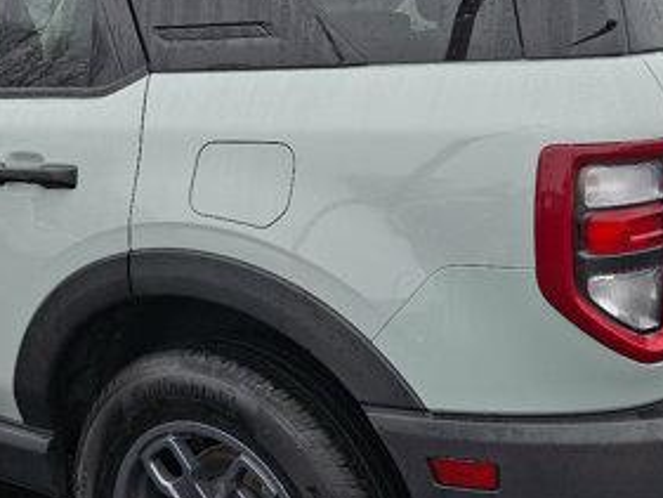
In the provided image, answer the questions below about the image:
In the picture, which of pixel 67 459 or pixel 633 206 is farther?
pixel 67 459

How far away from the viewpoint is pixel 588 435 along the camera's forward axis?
79.4 inches

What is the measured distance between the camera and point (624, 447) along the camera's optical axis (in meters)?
2.02

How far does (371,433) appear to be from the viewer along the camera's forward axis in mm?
2235

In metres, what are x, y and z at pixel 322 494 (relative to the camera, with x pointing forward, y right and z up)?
(2.20, -0.02, -0.48)

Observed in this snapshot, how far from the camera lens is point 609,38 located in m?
1.98

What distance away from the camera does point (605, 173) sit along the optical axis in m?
1.94

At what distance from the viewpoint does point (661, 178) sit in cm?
198

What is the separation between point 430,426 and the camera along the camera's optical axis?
208cm

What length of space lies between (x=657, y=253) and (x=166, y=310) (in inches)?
41.4

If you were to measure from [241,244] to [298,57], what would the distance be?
1.26 ft

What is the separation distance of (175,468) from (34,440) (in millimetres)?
391

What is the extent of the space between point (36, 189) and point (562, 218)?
119cm

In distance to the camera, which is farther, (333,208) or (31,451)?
(31,451)

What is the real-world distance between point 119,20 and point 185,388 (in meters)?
0.83

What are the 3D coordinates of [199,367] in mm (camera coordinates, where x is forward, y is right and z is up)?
(2331, -277, -247)

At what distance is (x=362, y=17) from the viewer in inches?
85.4

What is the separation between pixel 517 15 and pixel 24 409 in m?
1.48

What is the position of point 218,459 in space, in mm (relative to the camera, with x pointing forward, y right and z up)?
(2456, -250, -460)

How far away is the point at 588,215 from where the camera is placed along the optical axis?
6.37 feet

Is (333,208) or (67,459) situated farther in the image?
(67,459)
